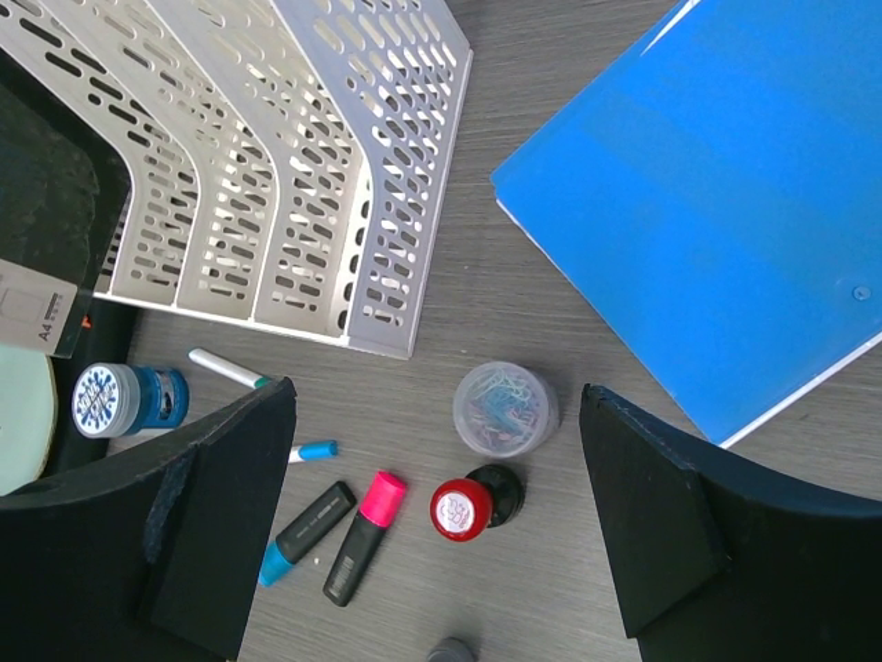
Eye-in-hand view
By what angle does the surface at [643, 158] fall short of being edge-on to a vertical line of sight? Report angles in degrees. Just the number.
88
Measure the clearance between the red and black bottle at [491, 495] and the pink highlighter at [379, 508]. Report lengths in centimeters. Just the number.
5.4
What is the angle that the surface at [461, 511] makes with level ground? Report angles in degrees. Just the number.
2
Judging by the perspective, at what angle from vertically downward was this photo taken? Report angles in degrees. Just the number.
25
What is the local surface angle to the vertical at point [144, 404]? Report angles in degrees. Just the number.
1
